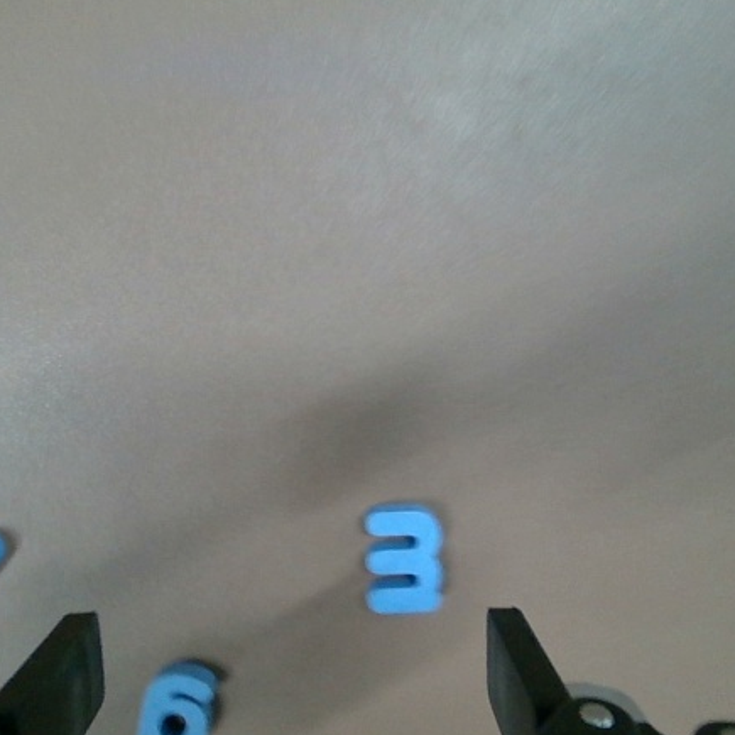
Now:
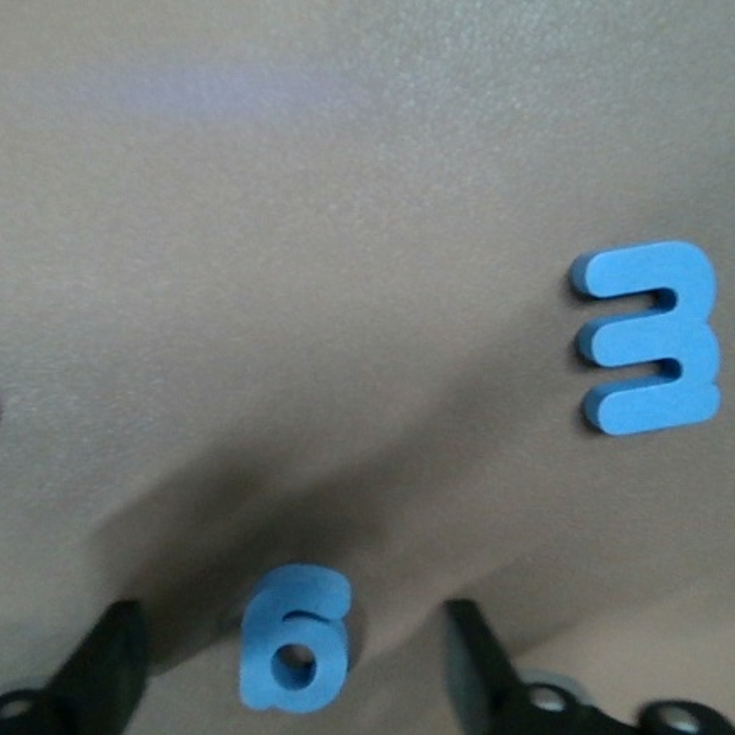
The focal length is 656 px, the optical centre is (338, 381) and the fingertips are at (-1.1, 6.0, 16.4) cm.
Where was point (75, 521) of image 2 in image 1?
[48, 619]
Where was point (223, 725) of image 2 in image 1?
out of view
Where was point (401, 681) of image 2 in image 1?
out of view
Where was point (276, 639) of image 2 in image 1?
[164, 709]
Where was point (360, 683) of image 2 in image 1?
out of view
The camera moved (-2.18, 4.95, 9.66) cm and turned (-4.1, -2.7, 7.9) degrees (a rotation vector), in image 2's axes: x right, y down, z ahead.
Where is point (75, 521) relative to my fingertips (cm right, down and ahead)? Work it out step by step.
Same point in image 1: (48, 619)
Lens distortion: small
With the camera's turn undone = (48, 619) rotated by (4.1, 2.7, -7.9) degrees = (121, 597)
Parallax in y = 597 - 521 = 76 px
Pixels from centre = 597 - 381 = 216 px
Depth = (focal length * move down - pixels from centre * move ahead) / parallax = (656 * 4.95 - 216 * 9.66) / 76 = (3247.2 - 2086.56) / 76 = 1160.64 / 76 = 15.3 cm
Right of the camera = (x - centre x) * depth / focal length = (75 - 338) * 15.3 / 656 = -6.1 cm
Down from the camera = (y - centre y) * depth / focal length = (521 - 381) * 15.3 / 656 = 3.3 cm
Offset = (right, down, depth) - fingertips = (-6.1, 3.3, 15.3) - (-1.1, 6.0, 16.4) = (-5.0, -2.7, -1.1) cm
Is that point where the fingertips would close? no
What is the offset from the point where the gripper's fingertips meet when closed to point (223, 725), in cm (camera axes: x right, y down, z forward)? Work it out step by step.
Same point in image 1: out of view, so can't triangulate
Estimated depth ~ 15.6 cm
Right of the camera = (x - centre x) * depth / focal length = (223 - 338) * 15.6 / 656 = -2.7 cm
Down from the camera = (y - centre y) * depth / focal length = (725 - 381) * 15.6 / 656 = 8.2 cm
Offset = (right, down, depth) - fingertips = (-2.7, 8.2, 15.6) - (-1.1, 6.0, 16.4) = (-1.6, 2.2, -0.8) cm
Is that point where the fingertips would close? no
